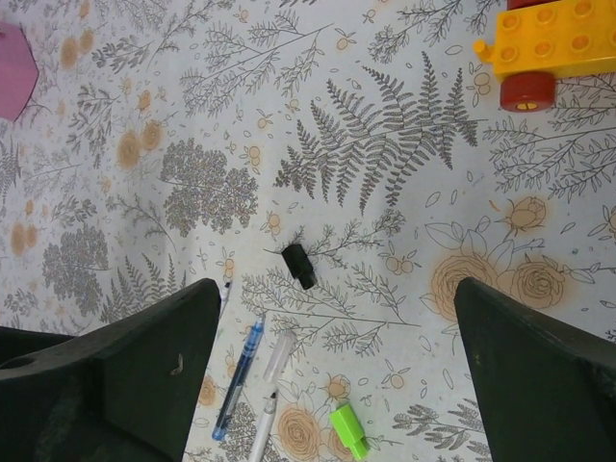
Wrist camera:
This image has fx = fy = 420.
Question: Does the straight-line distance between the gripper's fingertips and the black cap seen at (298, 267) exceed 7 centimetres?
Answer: Yes

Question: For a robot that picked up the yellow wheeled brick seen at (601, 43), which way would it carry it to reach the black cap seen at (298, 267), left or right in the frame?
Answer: Left

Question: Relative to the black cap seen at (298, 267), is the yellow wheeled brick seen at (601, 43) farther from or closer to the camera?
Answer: Closer

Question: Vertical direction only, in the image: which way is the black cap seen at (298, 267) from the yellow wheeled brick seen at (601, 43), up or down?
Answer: Down

